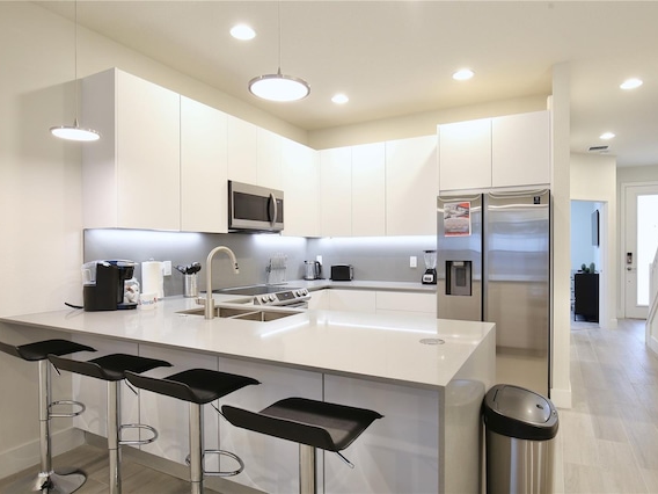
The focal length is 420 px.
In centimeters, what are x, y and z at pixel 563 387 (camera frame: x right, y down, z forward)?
(193, 116, 341)

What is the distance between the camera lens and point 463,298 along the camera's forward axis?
3.53 metres

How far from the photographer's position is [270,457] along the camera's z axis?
195 centimetres

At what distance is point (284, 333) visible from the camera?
6.30ft

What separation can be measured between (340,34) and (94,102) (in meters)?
1.70

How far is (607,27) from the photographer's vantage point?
2.82 metres

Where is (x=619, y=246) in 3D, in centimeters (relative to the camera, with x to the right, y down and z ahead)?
(530, -1, 753)

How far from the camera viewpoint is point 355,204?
4604 millimetres

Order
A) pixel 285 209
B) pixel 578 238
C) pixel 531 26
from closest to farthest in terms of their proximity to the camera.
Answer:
1. pixel 531 26
2. pixel 285 209
3. pixel 578 238

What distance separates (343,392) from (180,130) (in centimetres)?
229

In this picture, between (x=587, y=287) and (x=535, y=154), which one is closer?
(x=535, y=154)

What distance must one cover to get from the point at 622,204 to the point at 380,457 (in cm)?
800

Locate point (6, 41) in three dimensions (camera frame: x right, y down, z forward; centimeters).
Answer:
(-189, -120, 250)

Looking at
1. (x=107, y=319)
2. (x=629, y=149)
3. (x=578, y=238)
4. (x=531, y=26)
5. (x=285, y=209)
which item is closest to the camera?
(x=107, y=319)

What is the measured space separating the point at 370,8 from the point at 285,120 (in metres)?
2.41

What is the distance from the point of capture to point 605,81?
375 centimetres

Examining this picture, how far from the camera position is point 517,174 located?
364 cm

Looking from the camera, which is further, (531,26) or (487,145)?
(487,145)

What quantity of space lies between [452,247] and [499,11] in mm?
1771

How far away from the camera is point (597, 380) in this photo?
13.3ft

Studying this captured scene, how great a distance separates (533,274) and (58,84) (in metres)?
3.63

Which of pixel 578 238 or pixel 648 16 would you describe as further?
pixel 578 238

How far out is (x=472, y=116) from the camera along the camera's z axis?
435 cm
